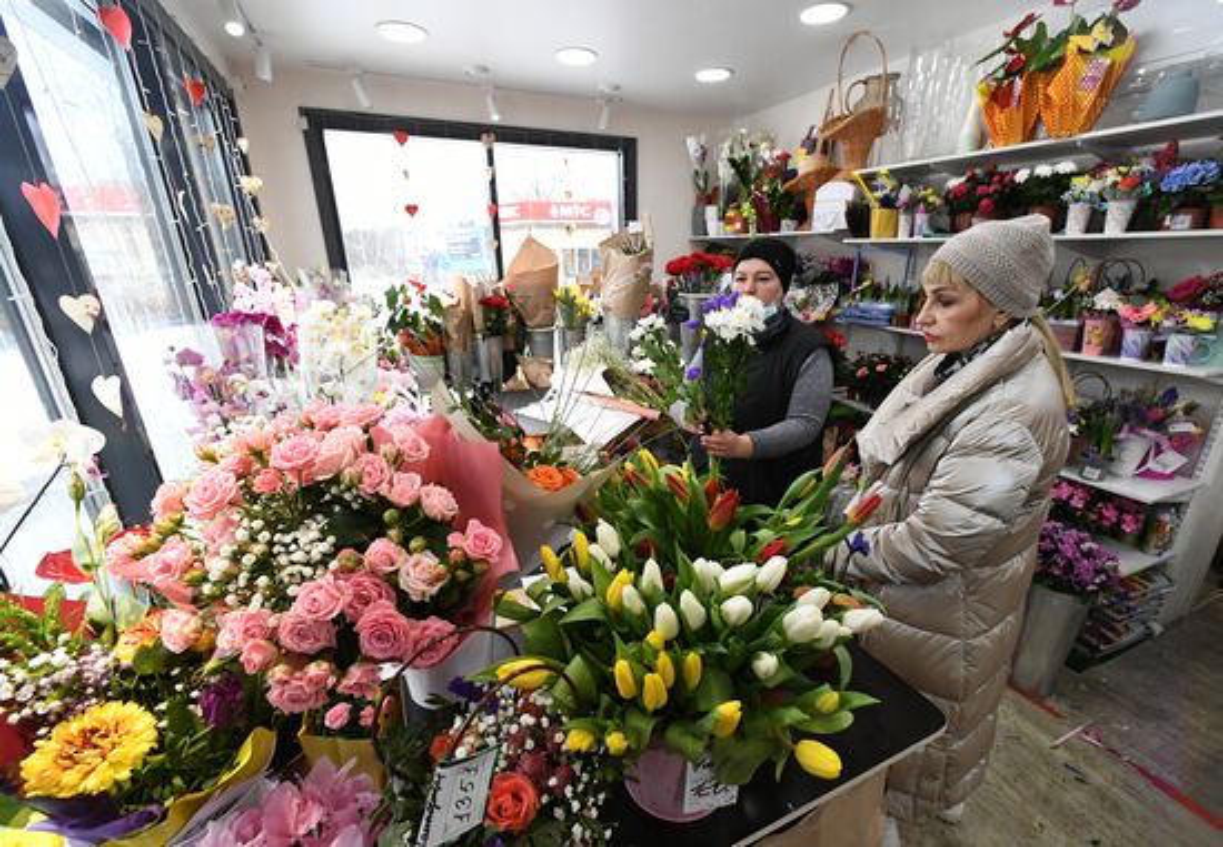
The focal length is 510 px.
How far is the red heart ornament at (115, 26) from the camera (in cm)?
115.0
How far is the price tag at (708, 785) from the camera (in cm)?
58.3
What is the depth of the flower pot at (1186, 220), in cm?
173.6
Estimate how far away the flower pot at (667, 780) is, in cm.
60.0
